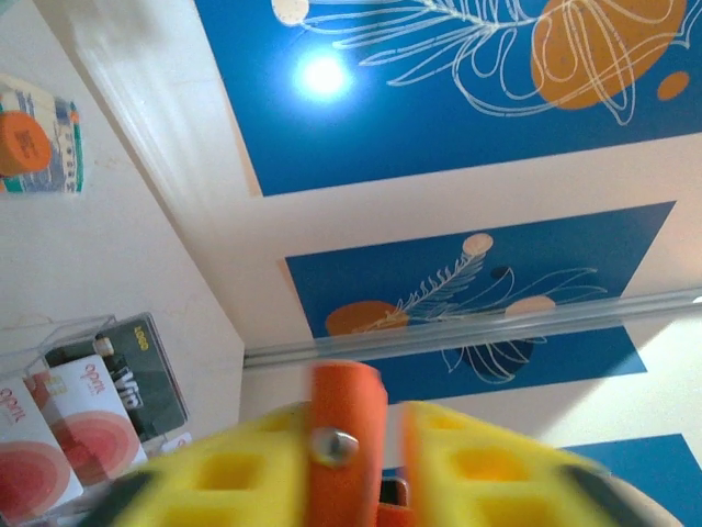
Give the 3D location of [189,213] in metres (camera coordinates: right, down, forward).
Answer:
(-0.222, -0.067, 0.589)

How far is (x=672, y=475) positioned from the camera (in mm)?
687

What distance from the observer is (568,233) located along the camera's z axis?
2.298ft

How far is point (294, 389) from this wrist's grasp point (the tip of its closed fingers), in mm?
789

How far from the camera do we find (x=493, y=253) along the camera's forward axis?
0.721 m

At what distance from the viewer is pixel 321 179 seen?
0.573 m

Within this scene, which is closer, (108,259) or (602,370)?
(108,259)

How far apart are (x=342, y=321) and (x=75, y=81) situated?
0.567 m

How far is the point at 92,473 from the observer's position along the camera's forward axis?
0.258 m

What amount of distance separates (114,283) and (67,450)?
0.695ft

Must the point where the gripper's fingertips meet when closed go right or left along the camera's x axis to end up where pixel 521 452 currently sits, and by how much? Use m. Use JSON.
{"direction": "right", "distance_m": 0.025}

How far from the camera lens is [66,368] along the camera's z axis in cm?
23.5

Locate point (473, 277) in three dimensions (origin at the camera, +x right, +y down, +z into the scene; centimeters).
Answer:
(21.6, 2.5, 76.6)

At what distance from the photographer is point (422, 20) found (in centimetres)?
43.4

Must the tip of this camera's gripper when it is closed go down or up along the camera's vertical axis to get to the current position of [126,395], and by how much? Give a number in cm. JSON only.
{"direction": "down", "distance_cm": 4.7}

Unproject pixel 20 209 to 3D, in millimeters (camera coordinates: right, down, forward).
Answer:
(-248, -40, 320)

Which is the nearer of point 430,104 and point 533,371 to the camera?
point 430,104

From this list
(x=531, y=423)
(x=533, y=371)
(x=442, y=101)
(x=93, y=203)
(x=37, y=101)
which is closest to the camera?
(x=37, y=101)

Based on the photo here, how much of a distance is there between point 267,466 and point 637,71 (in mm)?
607

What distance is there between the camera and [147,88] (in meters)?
0.454

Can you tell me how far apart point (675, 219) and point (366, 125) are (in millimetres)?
551

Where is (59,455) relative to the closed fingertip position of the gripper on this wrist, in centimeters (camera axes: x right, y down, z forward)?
(-16.2, 7.1, 14.2)

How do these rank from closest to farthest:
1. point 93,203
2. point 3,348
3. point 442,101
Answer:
point 3,348
point 93,203
point 442,101

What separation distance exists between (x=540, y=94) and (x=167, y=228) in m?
0.494

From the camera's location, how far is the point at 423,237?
678mm

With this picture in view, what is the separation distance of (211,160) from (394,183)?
0.787 feet

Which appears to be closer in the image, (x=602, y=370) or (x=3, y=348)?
(x=3, y=348)
